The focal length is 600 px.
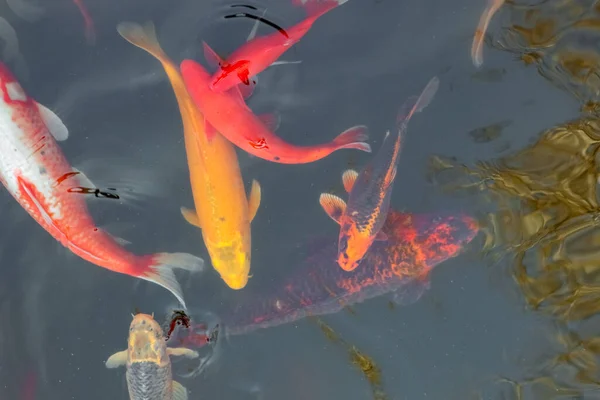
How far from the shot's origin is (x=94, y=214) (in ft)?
13.3

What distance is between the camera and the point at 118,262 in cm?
361

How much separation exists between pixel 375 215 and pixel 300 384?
152cm

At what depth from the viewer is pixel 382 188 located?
3.67 metres

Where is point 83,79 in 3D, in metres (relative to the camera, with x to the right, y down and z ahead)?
(-1.39, -0.77, 3.83)

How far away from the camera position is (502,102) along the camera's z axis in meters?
4.02

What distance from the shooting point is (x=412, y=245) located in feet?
12.8

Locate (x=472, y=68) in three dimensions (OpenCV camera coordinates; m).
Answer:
(1.15, -0.88, 3.99)

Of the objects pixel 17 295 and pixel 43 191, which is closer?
pixel 43 191

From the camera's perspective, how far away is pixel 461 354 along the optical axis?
4.28 meters

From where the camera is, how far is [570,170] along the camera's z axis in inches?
158

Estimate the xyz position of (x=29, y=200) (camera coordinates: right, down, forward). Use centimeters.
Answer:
(-154, 0, 342)

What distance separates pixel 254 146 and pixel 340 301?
4.41 feet

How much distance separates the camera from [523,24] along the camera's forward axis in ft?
12.8

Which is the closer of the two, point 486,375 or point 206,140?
point 206,140

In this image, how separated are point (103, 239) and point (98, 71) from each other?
108 centimetres

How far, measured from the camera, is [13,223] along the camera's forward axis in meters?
4.06

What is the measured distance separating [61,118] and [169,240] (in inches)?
41.9

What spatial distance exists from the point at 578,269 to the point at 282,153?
2.20 m

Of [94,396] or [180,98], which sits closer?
[180,98]

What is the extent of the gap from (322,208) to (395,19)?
135 centimetres
